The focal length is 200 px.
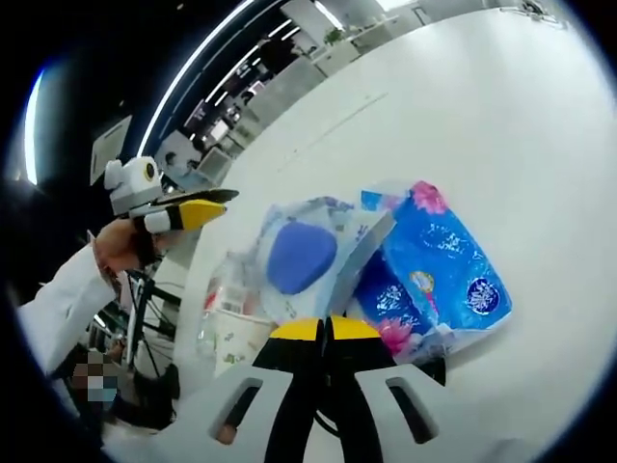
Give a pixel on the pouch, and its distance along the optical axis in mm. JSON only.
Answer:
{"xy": [300, 258], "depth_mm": 190}

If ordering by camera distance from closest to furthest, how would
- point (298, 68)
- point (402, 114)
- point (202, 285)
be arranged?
point (402, 114) → point (202, 285) → point (298, 68)

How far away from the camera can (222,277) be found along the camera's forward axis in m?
0.24

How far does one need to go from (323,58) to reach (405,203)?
118.44 inches

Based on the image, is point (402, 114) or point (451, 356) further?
point (402, 114)

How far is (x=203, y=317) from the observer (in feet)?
0.68

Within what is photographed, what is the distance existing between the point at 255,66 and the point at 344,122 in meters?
3.21

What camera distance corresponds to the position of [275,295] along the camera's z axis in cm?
19.3

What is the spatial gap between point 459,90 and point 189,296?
29.15 inches

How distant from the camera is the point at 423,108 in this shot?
228 millimetres

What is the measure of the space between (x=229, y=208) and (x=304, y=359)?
0.56 metres

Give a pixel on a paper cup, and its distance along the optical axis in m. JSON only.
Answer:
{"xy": [231, 339], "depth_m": 0.150}

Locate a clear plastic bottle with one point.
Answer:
(216, 289)

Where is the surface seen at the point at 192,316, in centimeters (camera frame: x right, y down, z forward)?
(-30.3, 21.8, 37.7)

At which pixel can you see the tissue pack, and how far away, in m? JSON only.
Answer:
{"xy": [439, 275], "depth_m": 0.109}

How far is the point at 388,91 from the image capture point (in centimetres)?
32.3

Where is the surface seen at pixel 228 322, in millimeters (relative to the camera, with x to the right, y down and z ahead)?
(-85, 90, 159)

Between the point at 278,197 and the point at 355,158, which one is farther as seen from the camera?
the point at 278,197

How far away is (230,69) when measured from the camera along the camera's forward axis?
135.29 inches

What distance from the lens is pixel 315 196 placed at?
282 mm

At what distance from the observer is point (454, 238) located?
0.12 m
